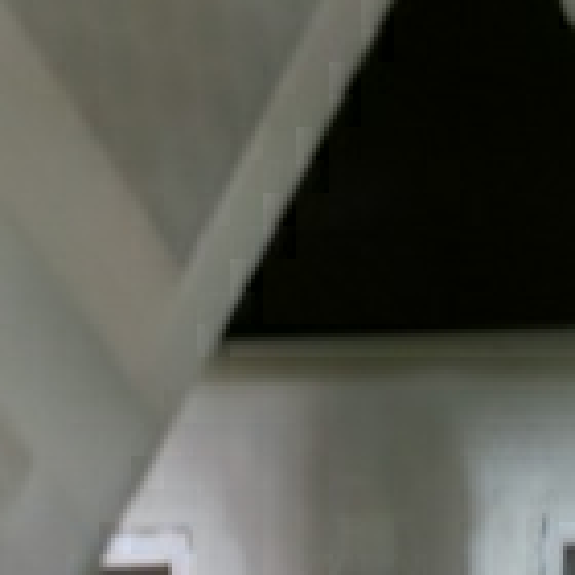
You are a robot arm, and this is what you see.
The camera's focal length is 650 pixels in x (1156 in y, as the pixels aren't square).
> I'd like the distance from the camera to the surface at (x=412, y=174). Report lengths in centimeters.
The camera is 9.6 cm from the surface at (x=412, y=174).
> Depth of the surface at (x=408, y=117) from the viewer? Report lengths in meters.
It's about 0.095 m away.
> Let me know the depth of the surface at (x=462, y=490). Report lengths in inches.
Roughly 3.0 in from the viewpoint.
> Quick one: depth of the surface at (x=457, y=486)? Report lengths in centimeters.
It's about 7.7 cm away.
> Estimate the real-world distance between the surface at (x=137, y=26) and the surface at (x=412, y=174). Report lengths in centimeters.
Roughly 4.1 cm.
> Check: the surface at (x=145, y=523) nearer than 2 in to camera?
nope
